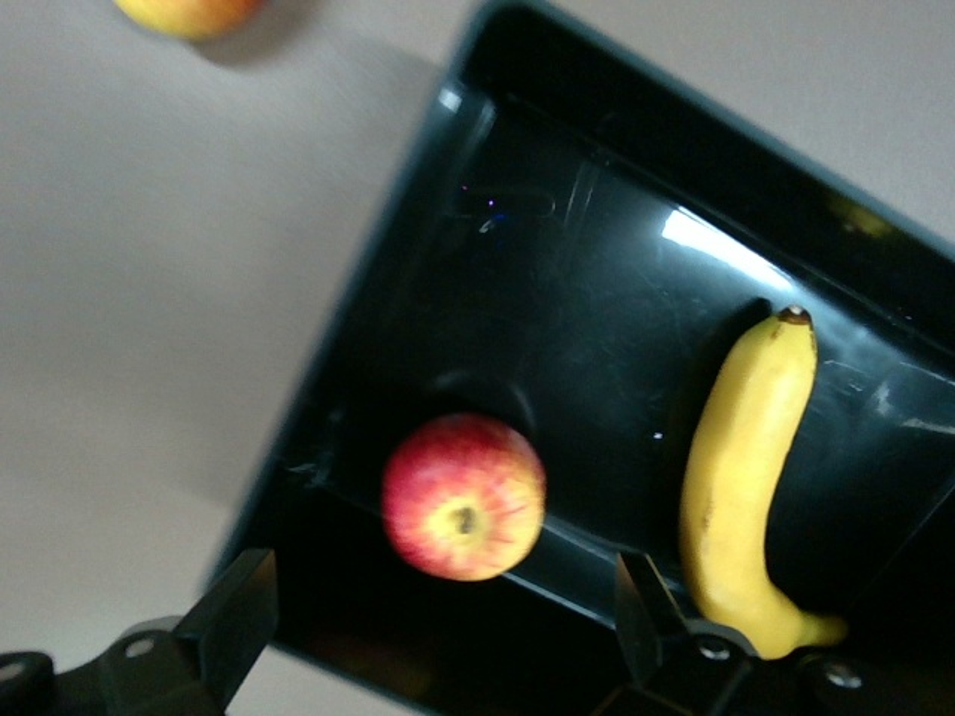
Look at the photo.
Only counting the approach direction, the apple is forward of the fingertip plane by 0.07 meters.
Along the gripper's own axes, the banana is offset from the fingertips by 0.13 meters to the right, 0.01 meters up and 0.10 meters forward.
